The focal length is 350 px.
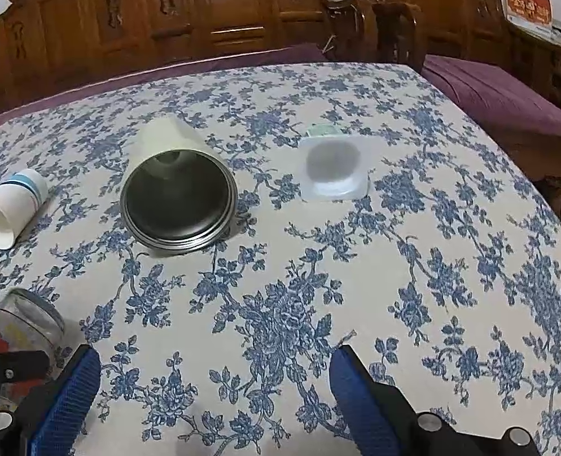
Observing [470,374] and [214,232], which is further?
[214,232]

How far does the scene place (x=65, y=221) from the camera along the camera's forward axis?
1.056ft

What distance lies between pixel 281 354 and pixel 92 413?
0.129 m

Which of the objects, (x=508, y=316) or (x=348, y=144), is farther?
(x=348, y=144)

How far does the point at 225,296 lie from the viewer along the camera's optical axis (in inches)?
9.66

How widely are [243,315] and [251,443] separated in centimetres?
9.0

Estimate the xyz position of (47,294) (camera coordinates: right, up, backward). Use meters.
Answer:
(-0.199, -0.055, -0.247)

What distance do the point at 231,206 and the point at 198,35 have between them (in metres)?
1.158

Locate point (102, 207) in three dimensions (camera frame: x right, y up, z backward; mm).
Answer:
(-187, 24, -334)

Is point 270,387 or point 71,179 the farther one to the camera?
point 71,179

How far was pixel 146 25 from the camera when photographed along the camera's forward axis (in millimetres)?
1114

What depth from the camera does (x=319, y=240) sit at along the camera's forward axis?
0.285 m

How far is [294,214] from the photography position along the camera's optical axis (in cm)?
31.0

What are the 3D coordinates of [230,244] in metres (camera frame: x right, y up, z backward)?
(-0.041, -0.013, -0.284)

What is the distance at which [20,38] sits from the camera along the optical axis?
3.443 ft

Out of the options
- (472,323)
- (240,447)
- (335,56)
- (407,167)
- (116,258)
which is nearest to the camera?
(240,447)

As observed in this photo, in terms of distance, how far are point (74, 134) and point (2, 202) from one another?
0.275 meters

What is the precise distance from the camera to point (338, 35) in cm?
91.3

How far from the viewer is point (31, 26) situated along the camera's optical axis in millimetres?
1035

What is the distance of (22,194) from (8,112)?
133.7 cm

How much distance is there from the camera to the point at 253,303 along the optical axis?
24.0 cm

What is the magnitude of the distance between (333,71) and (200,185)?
456 millimetres

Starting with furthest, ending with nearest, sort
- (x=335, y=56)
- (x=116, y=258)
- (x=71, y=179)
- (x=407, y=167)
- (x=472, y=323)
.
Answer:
(x=335, y=56) → (x=71, y=179) → (x=407, y=167) → (x=116, y=258) → (x=472, y=323)
